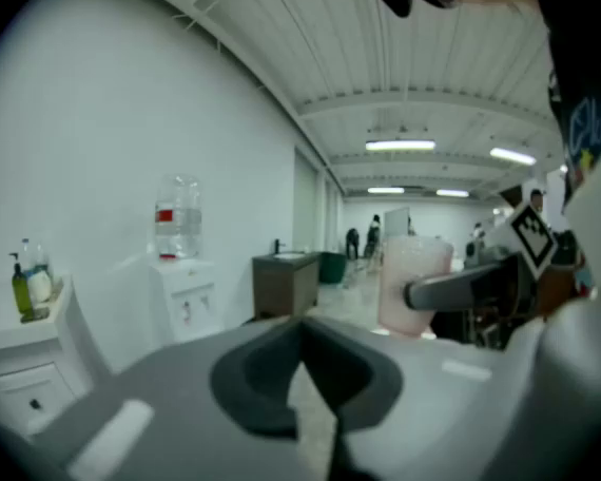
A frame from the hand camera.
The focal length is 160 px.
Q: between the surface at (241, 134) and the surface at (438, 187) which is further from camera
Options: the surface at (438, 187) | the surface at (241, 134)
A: the surface at (438, 187)
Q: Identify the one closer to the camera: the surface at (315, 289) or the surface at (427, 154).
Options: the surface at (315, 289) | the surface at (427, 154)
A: the surface at (315, 289)
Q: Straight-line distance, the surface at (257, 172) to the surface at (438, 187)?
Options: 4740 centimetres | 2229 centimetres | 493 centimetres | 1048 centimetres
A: 493 centimetres
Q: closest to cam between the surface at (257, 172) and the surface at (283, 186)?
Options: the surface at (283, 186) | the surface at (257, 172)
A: the surface at (257, 172)
